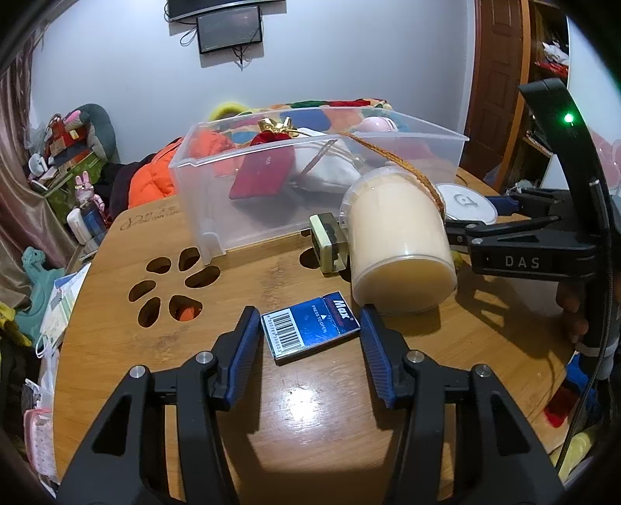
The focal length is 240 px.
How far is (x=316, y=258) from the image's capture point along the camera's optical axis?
169 mm

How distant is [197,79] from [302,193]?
63.57 inches

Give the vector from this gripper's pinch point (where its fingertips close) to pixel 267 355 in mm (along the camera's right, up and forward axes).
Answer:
(-22, -19, -18)

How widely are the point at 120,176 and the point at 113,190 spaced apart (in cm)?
6.0

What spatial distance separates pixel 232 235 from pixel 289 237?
0.145ft

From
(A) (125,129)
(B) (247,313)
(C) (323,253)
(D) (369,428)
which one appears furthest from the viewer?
(A) (125,129)

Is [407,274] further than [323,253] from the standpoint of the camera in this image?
No

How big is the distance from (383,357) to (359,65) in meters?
1.904

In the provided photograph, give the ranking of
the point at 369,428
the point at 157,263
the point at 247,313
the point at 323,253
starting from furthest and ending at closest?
the point at 157,263 → the point at 323,253 → the point at 247,313 → the point at 369,428

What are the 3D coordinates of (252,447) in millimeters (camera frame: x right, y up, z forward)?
(-26, -86, 76)

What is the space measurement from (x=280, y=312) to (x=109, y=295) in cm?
14.9

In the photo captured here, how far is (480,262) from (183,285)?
0.189m

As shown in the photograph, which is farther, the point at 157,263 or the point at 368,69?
the point at 368,69

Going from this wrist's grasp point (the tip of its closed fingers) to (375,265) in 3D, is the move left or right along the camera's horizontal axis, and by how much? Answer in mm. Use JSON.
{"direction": "right", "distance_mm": 27}

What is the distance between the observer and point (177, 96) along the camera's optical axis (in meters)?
1.149

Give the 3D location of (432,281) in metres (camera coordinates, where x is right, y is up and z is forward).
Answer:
(0.055, -0.014, 0.098)

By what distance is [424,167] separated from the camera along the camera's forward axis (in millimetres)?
185

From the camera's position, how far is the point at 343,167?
0.159 m

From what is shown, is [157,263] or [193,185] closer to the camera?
[193,185]

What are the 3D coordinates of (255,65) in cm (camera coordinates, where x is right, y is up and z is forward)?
(-35.7, 120.9, 118.3)

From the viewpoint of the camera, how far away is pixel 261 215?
16.0 cm

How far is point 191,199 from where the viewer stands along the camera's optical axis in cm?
13.1

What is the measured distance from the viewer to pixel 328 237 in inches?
5.66

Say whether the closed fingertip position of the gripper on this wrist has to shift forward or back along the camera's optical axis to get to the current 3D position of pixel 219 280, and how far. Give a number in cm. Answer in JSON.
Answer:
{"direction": "forward", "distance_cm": 2.1}

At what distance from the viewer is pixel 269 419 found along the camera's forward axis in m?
0.087

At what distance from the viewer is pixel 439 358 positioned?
0.340ft

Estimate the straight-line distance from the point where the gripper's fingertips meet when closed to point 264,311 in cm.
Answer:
2.6
